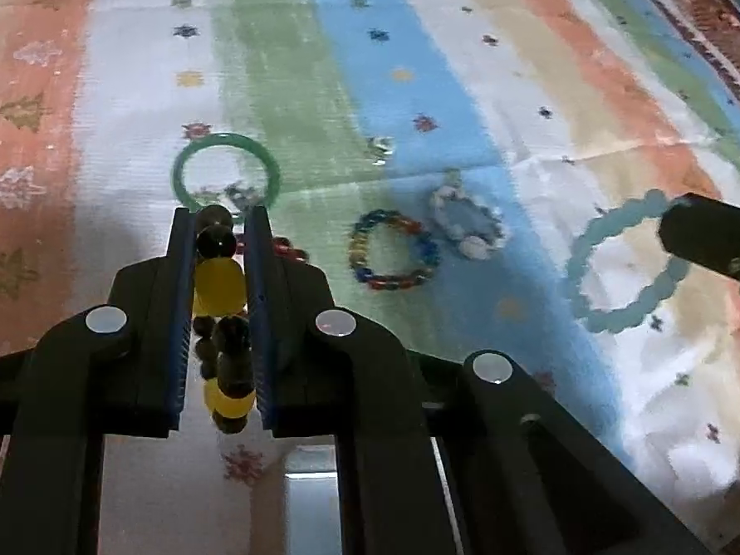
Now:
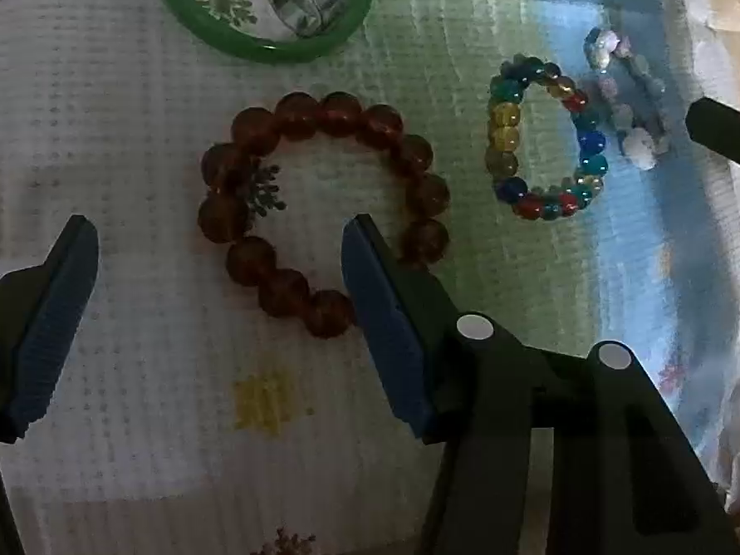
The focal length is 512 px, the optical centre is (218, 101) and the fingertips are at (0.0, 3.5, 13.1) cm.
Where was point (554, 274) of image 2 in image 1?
[400, 318]
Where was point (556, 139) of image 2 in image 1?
[397, 249]
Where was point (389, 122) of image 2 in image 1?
[285, 245]
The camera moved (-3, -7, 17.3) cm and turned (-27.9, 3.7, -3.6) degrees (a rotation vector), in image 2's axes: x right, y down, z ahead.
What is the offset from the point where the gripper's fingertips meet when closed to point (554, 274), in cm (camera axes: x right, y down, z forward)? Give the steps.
Same point in image 1: (400, 318)
Lens distortion: significant, but it mostly cancels in the depth
Corrected for the turn = (400, 318) rotated by (27.9, -3.7, 3.6) degrees = (345, 64)
Disparity in y = 64 - 274 = -210 px
Pixels from centre = 64 - 101 = -37 px
Depth = (focal length * move down - pixels from centre * move ahead) / disparity = (512 * (-7) - (-37) * 17.3) / (-210) = (-3584 - (-640.1)) / (-210) = -2943.9 / (-210) = 14.0 cm
Right of the camera ≈ 11.5 cm
Down from the camera ≈ 5.9 cm
From the fingertips = (right, down, depth) - fingertips = (11.5, 5.9, 14.0) - (0.0, 3.5, 13.1) = (11.5, 2.4, 0.9) cm
Between the fingers? no
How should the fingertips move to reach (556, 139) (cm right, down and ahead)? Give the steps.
Same point in image 1: (397, 249)
Lens distortion: too large to triangulate
Estimated depth ≈ 16.4 cm
Right of the camera ≈ 12.9 cm
Down from the camera ≈ 1.4 cm
From the fingertips = (right, down, depth) - fingertips = (12.9, 1.4, 16.4) - (0.0, 3.5, 13.1) = (12.9, -2.1, 3.3) cm
Between the fingers? no
